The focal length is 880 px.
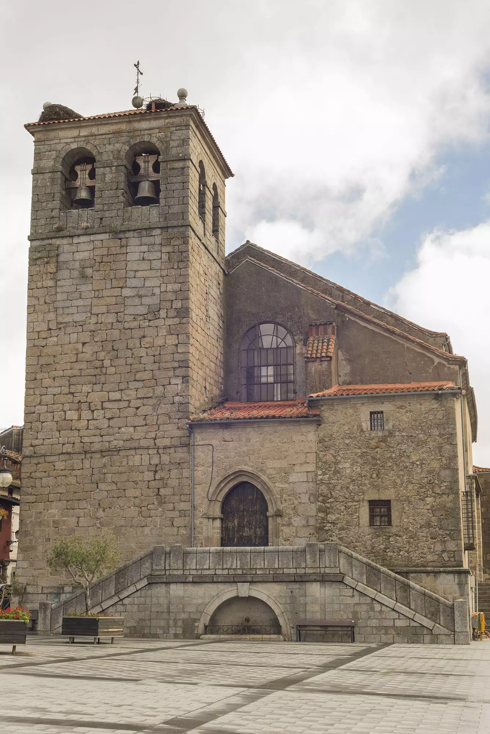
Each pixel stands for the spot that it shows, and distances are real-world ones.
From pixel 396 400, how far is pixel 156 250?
8.91 meters

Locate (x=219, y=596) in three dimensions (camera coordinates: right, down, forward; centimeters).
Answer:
(-64, 581, 2233)

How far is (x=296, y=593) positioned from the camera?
862 inches

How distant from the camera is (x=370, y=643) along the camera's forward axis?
20.9 m

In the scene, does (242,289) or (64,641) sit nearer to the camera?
(64,641)

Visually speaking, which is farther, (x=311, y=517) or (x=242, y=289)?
(x=242, y=289)

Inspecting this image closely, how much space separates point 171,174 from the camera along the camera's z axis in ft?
93.1

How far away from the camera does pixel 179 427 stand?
1045 inches

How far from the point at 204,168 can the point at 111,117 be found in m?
3.58

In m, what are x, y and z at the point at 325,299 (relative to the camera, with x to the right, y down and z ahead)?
(2.67, -2.25, 29.25)

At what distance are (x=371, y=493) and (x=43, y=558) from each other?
997 centimetres

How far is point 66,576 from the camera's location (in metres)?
26.0

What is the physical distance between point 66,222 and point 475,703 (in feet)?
72.1

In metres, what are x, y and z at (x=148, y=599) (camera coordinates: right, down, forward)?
(-2.49, 5.96, 22.61)

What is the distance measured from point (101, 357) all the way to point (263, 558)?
8868 millimetres

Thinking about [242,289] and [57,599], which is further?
[242,289]

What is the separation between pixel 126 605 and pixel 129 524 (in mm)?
3778

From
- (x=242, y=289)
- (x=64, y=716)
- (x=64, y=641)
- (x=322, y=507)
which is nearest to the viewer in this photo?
(x=64, y=716)

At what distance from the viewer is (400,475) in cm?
2492

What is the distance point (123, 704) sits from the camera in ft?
33.0

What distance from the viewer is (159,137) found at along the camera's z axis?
2870cm

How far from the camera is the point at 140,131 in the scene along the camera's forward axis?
28875 mm

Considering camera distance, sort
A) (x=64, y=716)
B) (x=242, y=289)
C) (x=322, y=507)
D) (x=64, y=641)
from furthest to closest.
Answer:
(x=242, y=289), (x=322, y=507), (x=64, y=641), (x=64, y=716)
